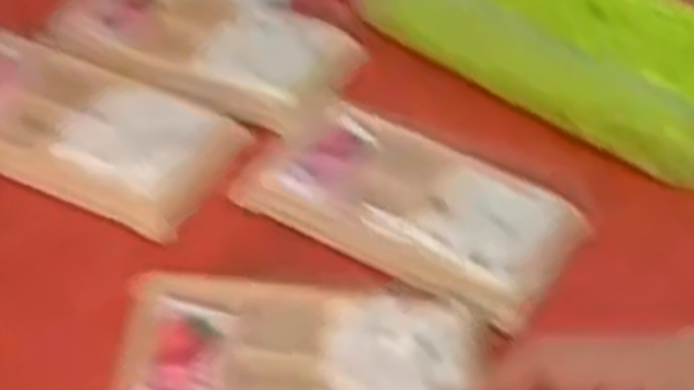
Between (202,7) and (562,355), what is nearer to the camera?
(562,355)

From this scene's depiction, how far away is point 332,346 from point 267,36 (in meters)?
0.196

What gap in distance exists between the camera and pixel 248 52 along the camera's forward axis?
60.3 centimetres

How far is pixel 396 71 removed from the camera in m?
0.616

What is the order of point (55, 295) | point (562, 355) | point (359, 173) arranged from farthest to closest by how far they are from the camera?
point (359, 173) > point (55, 295) > point (562, 355)

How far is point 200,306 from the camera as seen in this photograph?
48.4 cm

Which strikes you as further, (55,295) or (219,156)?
(219,156)

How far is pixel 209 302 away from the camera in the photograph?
0.486 meters

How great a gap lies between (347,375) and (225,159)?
5.20 inches

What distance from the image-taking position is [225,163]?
1.810 feet

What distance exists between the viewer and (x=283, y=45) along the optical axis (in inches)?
23.97

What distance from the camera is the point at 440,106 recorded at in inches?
23.64

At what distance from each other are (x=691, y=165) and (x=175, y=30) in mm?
256

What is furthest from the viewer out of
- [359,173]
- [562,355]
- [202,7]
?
[202,7]

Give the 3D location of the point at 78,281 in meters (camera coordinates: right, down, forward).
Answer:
(-0.109, 0.035, 0.505)

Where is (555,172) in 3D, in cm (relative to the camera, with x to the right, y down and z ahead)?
(9.7, -1.1, 57.0)

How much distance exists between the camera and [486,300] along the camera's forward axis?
0.508 metres

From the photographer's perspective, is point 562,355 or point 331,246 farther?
point 331,246

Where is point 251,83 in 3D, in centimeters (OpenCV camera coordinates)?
(-4.5, -5.3, 59.0)

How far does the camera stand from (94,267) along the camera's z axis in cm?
51.0

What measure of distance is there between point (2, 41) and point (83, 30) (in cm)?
3.9

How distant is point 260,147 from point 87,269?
98 millimetres

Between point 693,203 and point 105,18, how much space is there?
0.296m
